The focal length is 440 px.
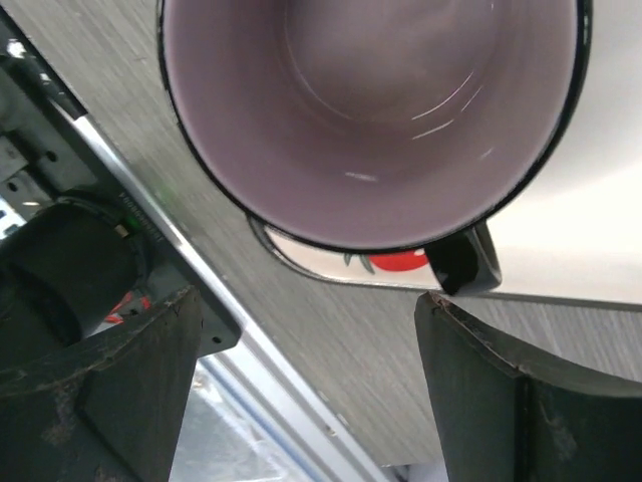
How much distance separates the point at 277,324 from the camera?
27.1cm

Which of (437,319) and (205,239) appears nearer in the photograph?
(437,319)

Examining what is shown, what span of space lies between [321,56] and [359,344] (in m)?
0.167

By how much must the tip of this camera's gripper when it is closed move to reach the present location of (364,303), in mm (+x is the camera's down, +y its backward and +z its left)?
(16, -97, -29)

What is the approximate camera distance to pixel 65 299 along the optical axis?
19.6cm

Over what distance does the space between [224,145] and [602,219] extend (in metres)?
0.164

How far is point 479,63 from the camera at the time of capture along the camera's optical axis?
16.0cm

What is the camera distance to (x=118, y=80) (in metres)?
0.200

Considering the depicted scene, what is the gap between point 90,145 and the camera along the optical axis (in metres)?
0.224

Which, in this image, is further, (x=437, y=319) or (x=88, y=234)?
(x=88, y=234)

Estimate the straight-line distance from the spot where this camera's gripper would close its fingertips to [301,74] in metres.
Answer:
0.091

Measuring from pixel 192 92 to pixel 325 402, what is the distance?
25.4 centimetres

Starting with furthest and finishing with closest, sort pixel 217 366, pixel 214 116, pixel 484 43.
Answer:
1. pixel 217 366
2. pixel 484 43
3. pixel 214 116

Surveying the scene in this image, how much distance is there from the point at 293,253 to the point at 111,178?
10.7cm

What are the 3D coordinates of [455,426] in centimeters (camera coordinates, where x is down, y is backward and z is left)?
(4.6, -10.7, -3.3)

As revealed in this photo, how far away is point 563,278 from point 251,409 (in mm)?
236

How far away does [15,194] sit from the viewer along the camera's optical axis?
24.5cm

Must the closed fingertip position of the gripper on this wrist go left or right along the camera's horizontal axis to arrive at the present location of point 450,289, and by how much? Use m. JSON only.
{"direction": "right", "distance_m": 0.043}

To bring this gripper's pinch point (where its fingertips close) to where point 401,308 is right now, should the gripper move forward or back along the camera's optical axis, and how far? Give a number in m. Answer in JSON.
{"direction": "forward", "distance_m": 0.093}

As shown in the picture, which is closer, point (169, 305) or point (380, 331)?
point (169, 305)

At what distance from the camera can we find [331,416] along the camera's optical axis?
0.314 m

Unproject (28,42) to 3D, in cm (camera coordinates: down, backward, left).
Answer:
(-9.2, -19.9, 13.6)

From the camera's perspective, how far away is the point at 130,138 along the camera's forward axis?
0.709ft

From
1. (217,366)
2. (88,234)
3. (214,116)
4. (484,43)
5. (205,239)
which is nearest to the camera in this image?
(214,116)

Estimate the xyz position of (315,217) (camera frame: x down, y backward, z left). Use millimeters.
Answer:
(-6, -117, 2)

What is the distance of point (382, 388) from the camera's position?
0.932 feet

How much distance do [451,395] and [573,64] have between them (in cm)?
7.9
